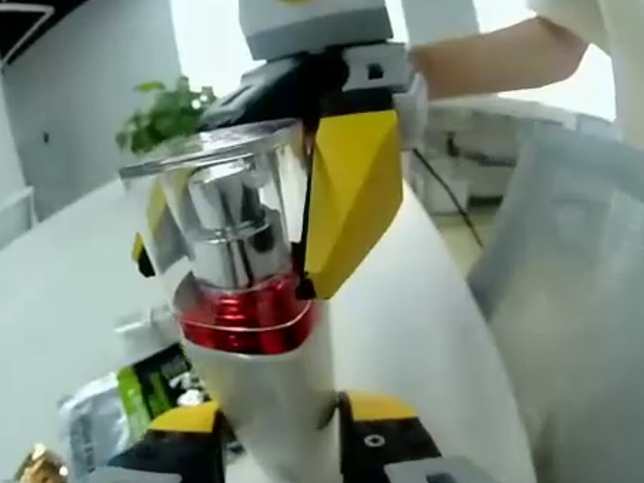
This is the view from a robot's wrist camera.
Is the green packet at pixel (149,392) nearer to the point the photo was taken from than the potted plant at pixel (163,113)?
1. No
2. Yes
2
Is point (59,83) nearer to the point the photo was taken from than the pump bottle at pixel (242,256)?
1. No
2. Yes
1
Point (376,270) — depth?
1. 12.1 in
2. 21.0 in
1
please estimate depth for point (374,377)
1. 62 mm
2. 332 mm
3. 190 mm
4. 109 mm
3
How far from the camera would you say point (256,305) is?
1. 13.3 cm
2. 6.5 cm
2
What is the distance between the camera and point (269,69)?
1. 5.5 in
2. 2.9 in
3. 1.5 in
1
